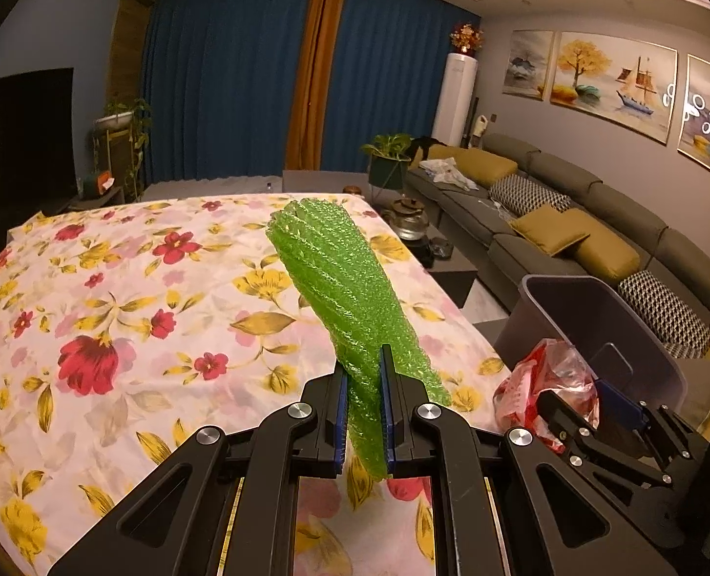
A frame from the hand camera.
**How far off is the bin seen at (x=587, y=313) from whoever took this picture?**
1.1 feet

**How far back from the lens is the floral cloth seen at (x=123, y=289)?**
0.8 feet

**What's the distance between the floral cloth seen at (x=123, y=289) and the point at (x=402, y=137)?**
4.5 feet

